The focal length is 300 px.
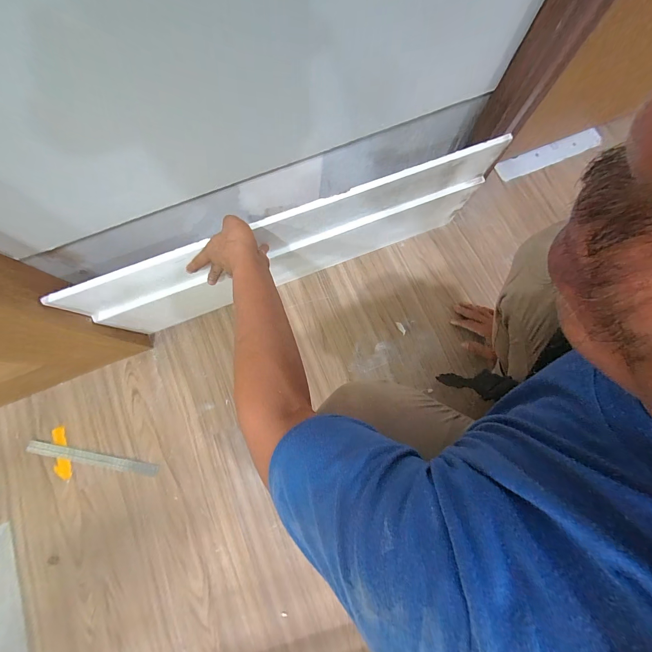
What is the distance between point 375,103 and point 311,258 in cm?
29.6

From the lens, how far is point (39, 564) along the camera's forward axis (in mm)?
600

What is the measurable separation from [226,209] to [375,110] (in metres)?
0.279

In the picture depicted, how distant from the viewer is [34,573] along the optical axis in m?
0.598

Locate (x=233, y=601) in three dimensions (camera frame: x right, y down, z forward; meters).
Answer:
(-0.180, 0.539, 0.586)

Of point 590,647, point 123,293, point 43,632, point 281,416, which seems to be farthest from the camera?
point 43,632

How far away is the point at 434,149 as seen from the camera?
590 mm

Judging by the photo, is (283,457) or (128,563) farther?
(128,563)

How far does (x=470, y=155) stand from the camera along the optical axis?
499 millimetres

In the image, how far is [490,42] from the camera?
40.6 centimetres

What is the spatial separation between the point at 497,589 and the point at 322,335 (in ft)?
1.961

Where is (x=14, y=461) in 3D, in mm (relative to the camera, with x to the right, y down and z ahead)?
(-671, 291, 646)

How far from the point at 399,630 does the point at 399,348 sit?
0.577m

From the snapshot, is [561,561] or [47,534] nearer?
[561,561]

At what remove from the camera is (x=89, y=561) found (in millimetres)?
600

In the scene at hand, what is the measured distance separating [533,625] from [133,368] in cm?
77.5

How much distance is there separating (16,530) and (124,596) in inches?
10.62

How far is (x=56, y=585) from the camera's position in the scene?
1.944 ft

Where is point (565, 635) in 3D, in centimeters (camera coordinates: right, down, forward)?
(8.3, 10.7, 10.4)

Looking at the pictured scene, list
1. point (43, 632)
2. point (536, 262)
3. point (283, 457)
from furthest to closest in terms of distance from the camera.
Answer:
point (43, 632) > point (536, 262) > point (283, 457)

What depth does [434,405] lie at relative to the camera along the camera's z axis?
0.373 metres

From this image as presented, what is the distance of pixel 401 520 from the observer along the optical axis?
0.157 m

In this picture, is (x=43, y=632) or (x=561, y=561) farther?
(x=43, y=632)
